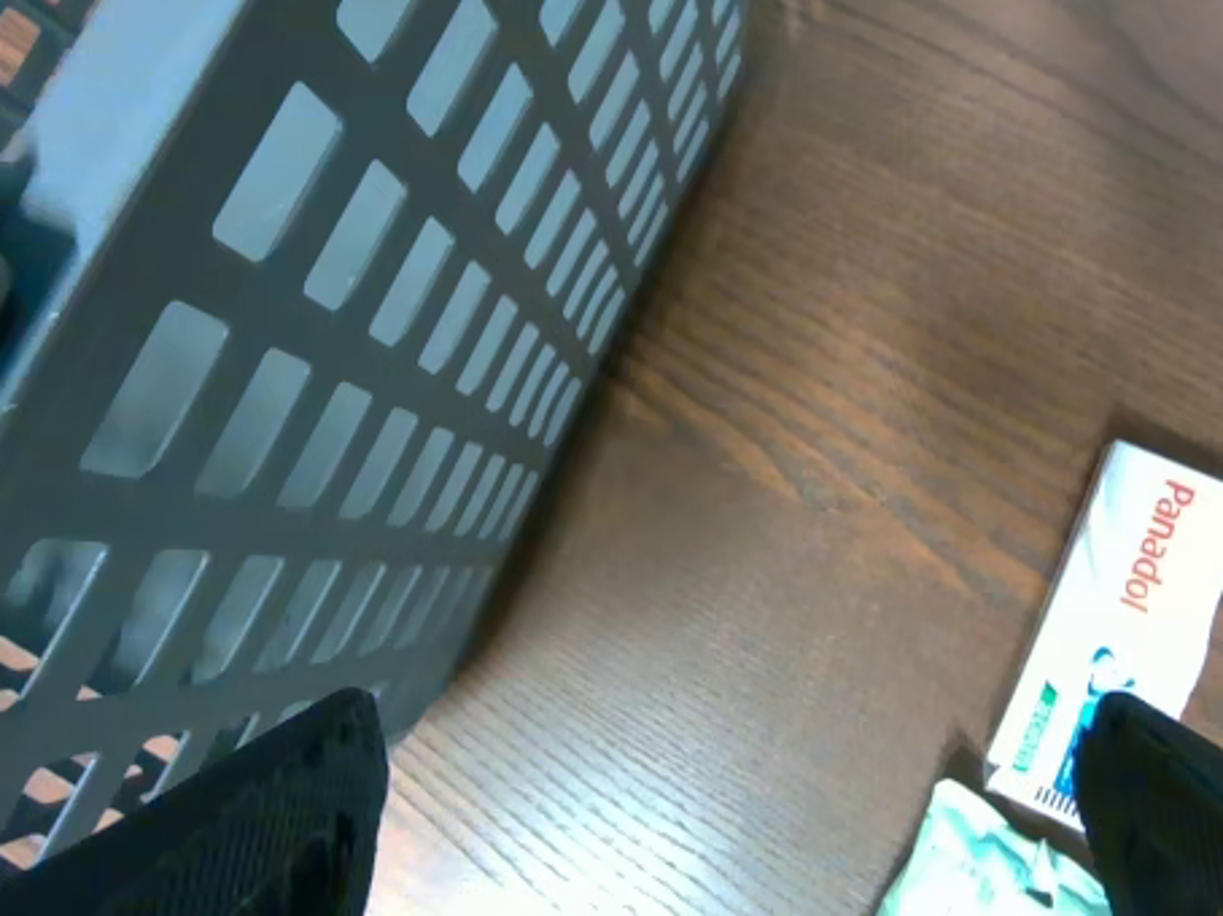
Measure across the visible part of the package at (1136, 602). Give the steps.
True size ≈ 12.6 cm
Opposite edges: (1053, 816), (1188, 470)
Apparent size = sqrt((1188 - 1053)^2 + (816 - 470)^2) = 371 px
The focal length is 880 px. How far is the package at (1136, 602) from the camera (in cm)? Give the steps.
Distance = focal length * true size / apparent size = 880 * 12.6 / 371 = 29.9 cm
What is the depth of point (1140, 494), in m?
0.303
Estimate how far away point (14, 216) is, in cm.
11.1
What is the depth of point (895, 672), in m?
0.325
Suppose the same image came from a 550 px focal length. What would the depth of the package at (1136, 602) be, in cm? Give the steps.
Distance = focal length * true size / apparent size = 550 * 12.6 / 371 = 18.7 cm
